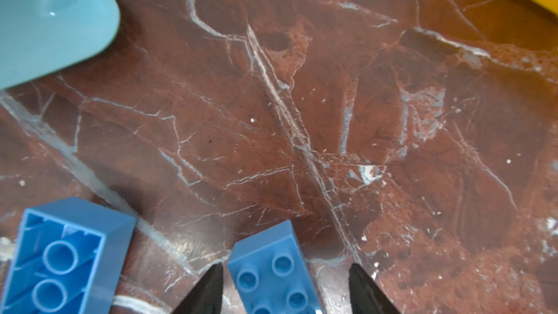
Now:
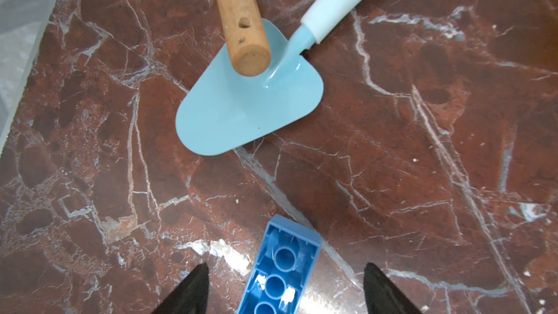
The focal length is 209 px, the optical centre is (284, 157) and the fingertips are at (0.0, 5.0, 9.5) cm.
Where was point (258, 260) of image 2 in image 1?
[17, 263]
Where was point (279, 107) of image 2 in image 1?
[62, 43]
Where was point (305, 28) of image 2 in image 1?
out of view
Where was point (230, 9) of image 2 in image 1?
out of view
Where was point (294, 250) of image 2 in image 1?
[74, 244]
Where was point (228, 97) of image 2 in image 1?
out of view
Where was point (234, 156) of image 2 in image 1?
[10, 118]
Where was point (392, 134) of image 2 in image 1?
[225, 87]
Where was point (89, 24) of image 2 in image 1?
out of view
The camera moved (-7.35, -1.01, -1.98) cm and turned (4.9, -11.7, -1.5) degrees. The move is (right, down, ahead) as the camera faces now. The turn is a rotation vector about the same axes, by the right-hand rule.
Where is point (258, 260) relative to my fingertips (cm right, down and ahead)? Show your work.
In image 1: (17, 263)
Lens distortion: small
Corrected for the turn = (17, 263) rotated by (-4.9, 11.7, 1.5) degrees = (97, 257)
Parallax in x = 97 - 258 = -161 px
Pixels from centre = 97 - 284 = -187 px
Depth = (focal length * move right - pixels from centre * move ahead) / parallax = (209 * (-7.35) - (-187) * (-1.98)) / (-161) = (-1536.15 - 370.26) / (-161) = -1906.41 / (-161) = 11.8 cm
Right of the camera ≈ -1.5 cm
Down from the camera ≈ 5.5 cm
From the fingertips = (right, down, depth) - fingertips = (-1.5, 5.5, 11.8) - (0.0, 5.0, 9.5) = (-1.5, 0.5, 2.3) cm
Between the fingers? no
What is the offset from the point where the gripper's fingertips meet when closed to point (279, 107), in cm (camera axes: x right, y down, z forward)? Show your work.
In image 1: (62, 43)
Lens distortion: small
Corrected for the turn = (62, 43) rotated by (-4.9, 11.7, 1.5) degrees = (146, 77)
Parallax in x = 146 - 279 = -133 px
Pixels from centre = 146 - 284 = -138 px
Depth = (focal length * move right - pixels from centre * move ahead) / parallax = (209 * (-7.35) - (-138) * (-1.98)) / (-133) = (-1536.15 - 273.24) / (-133) = -1809.39 / (-133) = 13.6 cm
Right of the camera ≈ -0.3 cm
Down from the camera ≈ -3.1 cm
From the fingertips = (right, down, depth) - fingertips = (-0.3, -3.1, 13.6) - (0.0, 5.0, 9.5) = (-0.3, -8.1, 4.1) cm
Between the fingers? no
